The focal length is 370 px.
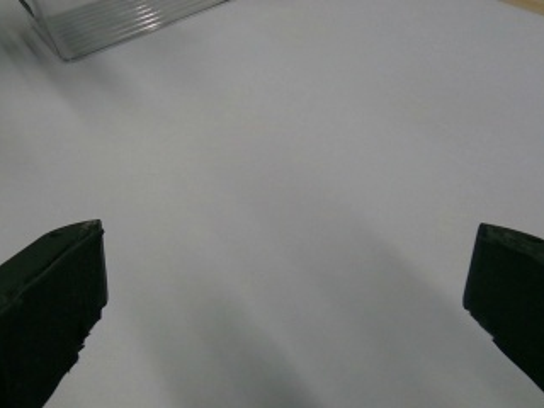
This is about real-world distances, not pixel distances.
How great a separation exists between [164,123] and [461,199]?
0.197 meters

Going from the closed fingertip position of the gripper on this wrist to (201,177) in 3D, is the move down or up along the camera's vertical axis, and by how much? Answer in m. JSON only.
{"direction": "up", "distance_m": 0.023}

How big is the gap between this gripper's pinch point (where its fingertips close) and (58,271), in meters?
0.062

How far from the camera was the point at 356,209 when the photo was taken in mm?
213

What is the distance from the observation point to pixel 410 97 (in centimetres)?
27.5

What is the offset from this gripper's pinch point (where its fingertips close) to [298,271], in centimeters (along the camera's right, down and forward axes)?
(1.2, 2.8, 7.6)

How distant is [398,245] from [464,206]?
4.9 centimetres

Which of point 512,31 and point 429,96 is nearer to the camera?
point 429,96

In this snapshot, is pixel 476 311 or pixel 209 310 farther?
pixel 209 310

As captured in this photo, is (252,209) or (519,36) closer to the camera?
(252,209)

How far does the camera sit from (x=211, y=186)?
0.732 ft

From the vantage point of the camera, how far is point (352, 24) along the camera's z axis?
342 mm

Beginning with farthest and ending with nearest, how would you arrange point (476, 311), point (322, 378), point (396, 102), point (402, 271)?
point (396, 102) > point (402, 271) > point (322, 378) > point (476, 311)

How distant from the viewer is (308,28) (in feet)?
1.111

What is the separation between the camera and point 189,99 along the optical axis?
0.274 meters

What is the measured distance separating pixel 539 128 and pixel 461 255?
124 mm

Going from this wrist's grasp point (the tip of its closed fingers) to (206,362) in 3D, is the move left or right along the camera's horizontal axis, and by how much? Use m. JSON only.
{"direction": "left", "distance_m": 0.030}

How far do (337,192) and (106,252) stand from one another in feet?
0.442

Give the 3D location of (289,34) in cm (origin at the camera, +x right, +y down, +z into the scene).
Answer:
(1.6, -15.2, 33.2)

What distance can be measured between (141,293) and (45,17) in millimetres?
327

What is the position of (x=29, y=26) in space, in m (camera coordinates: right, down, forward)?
(-0.238, -0.175, 0.345)

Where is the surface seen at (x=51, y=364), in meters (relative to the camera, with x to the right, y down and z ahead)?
(-0.041, 0.030, 0.065)

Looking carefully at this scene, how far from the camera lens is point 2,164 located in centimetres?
23.4

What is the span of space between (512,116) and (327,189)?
0.481 ft

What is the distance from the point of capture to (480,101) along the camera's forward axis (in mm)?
271

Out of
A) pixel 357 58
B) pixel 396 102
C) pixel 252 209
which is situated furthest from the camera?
pixel 357 58

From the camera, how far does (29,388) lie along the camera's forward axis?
0.059m
